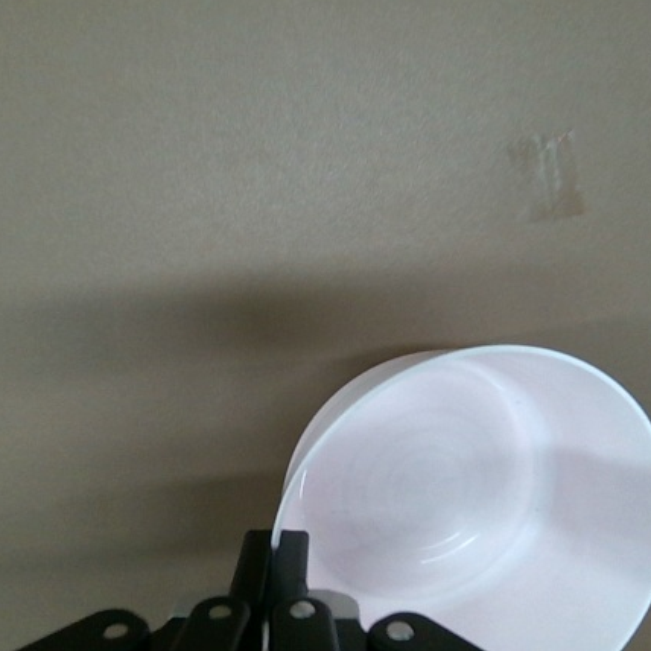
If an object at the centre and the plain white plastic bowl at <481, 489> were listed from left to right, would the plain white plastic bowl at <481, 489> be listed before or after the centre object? after
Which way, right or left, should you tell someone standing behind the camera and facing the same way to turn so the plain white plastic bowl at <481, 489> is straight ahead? right
